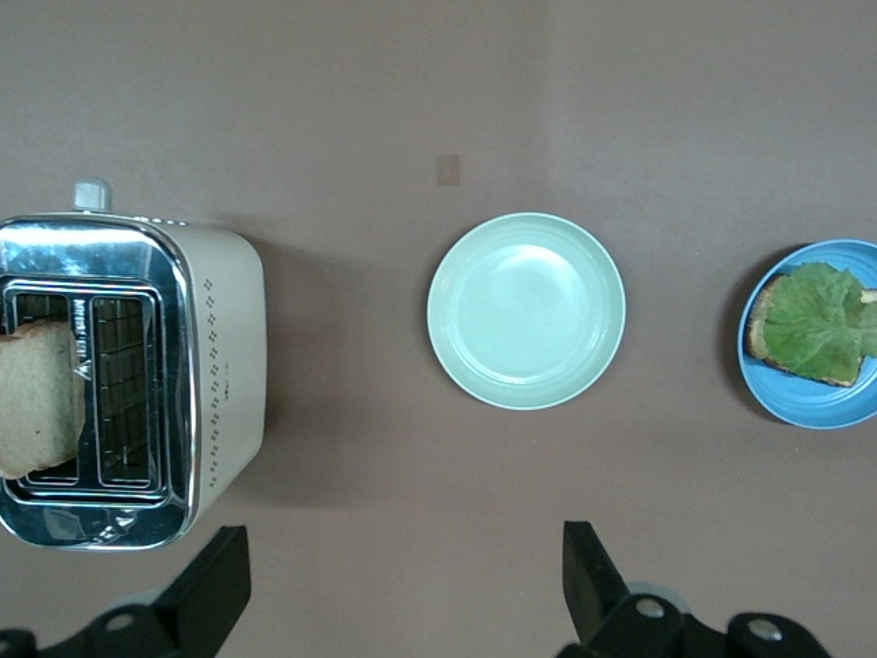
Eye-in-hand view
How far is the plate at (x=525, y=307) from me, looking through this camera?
About 54.7 cm from the camera.
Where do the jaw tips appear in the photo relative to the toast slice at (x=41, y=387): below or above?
In the photo, the jaw tips are below the toast slice at (x=41, y=387).
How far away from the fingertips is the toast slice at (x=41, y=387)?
The fingertips are 34.0 cm from the toast slice at (x=41, y=387).
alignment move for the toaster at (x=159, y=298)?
Shift it 18.6 cm left and 7.0 cm up.
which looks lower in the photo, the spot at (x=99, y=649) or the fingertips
In the photo, the spot at (x=99, y=649) appears lower than the fingertips.
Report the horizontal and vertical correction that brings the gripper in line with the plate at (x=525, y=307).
Slide 9.5 cm right and 5.6 cm up.
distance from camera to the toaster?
Around 36.6 cm.
